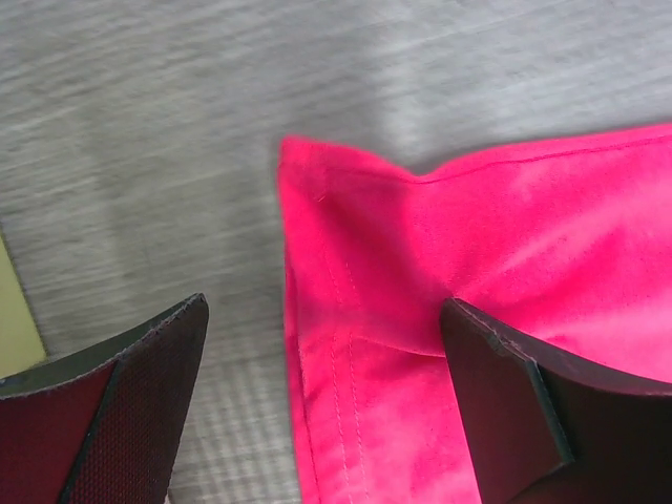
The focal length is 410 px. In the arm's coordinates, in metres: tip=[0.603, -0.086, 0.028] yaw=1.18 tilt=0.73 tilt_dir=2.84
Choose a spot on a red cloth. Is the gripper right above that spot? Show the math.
Red cloth: at (547, 233)
Where the gripper would land: (328, 301)
Error right in the image ≈ 0.076 m
Error up in the image ≈ 0.026 m
Image right, in the arm's axes = (cos(yaw), sin(yaw)) = (cos(1.18), sin(1.18)) = (0.381, 0.925)
Image up, in the arm's axes = (-sin(yaw), cos(yaw)) = (-0.925, 0.381)
Move = error right × image right + error up × image up = 0.076 × (0.381, 0.925) + 0.026 × (-0.925, 0.381) = (0.005, 0.080) m
New position = tip + move = (0.603, -0.086) + (0.005, 0.080) = (0.608, -0.006) m
Length of the move = √(0.005² + 0.080²) = 0.080 m
Lined up (within 0.02 m)? 0.080 ≥ 0.02, so no
